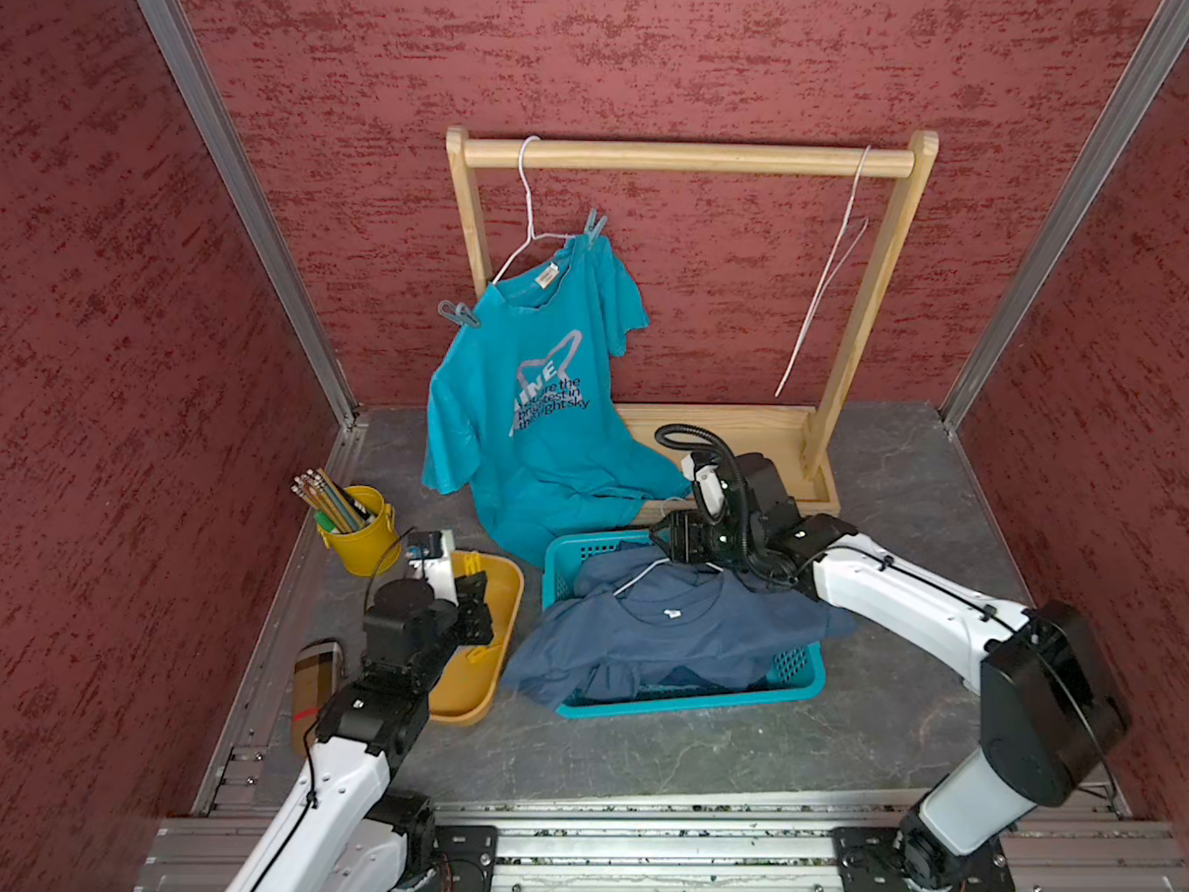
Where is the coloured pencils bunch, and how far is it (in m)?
(337, 509), 0.926 m
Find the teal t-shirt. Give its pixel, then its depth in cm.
(529, 411), 99.3 cm
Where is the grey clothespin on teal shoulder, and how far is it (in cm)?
(461, 313), 70.9 cm
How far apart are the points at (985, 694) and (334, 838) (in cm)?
51.3
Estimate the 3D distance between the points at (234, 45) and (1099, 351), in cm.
122.0
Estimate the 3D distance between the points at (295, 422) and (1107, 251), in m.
1.28
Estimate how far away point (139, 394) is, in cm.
73.3
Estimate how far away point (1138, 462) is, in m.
0.83
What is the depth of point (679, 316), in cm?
109.6
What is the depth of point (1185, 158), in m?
0.76
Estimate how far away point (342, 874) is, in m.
0.58
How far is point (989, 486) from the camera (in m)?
1.16
